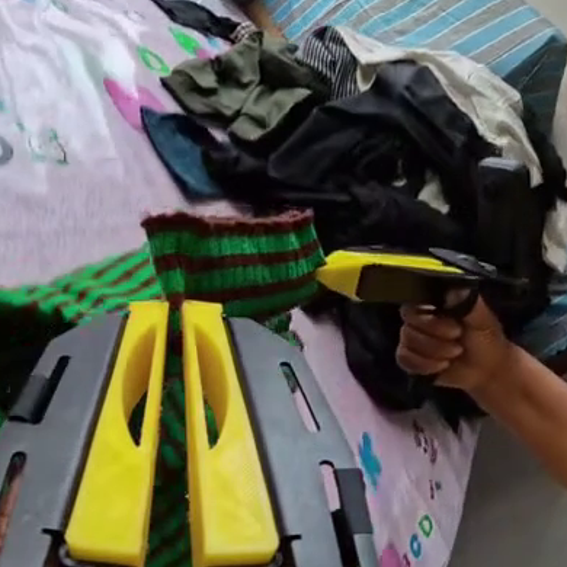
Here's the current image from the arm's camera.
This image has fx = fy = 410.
Of the two, the point at (194, 198) and the point at (276, 410), the one nearest the camera is the point at (276, 410).
The z-distance from the camera to the point at (80, 95) is 497 mm.
Between the point at (210, 6) and the point at (228, 361), the lens is nearest to the point at (228, 361).
The camera is separated from the point at (298, 82) by 875 mm.
In camera coordinates, the point at (417, 509) has a depth of 696 mm.
